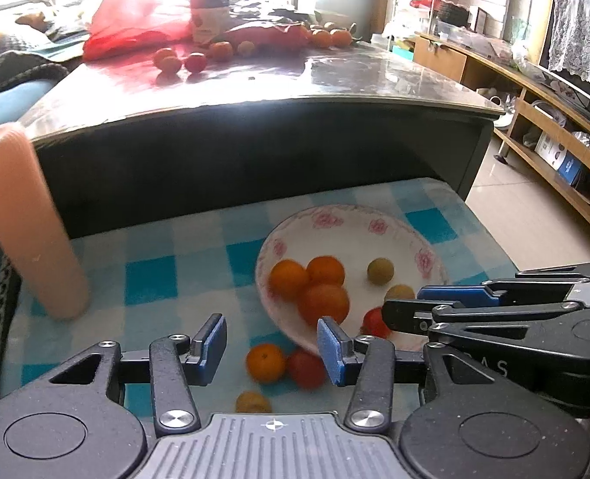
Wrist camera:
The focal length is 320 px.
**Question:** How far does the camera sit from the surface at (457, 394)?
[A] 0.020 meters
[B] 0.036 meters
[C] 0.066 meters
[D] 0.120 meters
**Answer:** [C] 0.066 meters

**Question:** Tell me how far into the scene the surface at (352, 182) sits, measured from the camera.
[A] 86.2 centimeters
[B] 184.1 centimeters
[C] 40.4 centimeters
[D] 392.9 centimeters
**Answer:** [C] 40.4 centimeters

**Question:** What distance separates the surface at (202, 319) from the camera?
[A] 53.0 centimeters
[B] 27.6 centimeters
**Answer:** [B] 27.6 centimeters

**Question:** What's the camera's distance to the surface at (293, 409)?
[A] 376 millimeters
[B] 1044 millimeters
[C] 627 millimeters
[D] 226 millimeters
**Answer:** [D] 226 millimeters

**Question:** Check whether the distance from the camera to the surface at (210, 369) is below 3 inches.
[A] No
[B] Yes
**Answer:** [A] No

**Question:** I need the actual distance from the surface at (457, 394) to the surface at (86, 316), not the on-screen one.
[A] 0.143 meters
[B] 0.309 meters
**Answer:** [B] 0.309 meters

